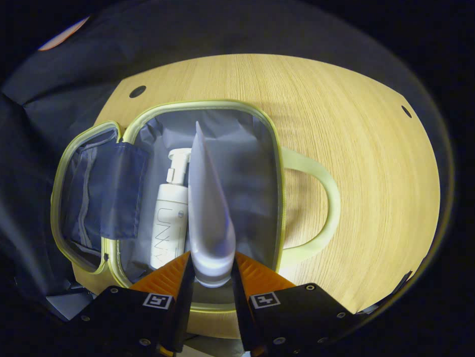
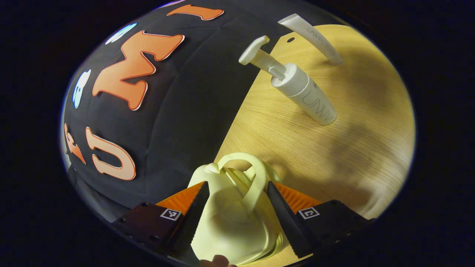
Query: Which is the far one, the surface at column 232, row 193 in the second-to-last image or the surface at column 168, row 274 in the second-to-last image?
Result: the surface at column 232, row 193 in the second-to-last image
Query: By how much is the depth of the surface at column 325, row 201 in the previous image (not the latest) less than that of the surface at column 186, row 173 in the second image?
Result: 36.4 centimetres
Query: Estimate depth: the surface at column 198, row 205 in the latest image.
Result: approx. 9.8 centimetres
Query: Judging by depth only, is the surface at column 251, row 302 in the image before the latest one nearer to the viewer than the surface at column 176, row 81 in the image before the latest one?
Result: yes
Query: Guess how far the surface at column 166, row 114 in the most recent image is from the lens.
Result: approx. 43.9 centimetres
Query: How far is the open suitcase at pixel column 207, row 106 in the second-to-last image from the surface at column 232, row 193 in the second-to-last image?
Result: approx. 14.5 centimetres
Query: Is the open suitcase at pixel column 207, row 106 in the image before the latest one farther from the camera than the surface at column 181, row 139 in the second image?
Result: no
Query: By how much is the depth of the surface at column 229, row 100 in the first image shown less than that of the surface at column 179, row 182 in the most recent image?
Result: 38.1 centimetres
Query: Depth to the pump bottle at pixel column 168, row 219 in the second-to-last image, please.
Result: approx. 18.4 centimetres
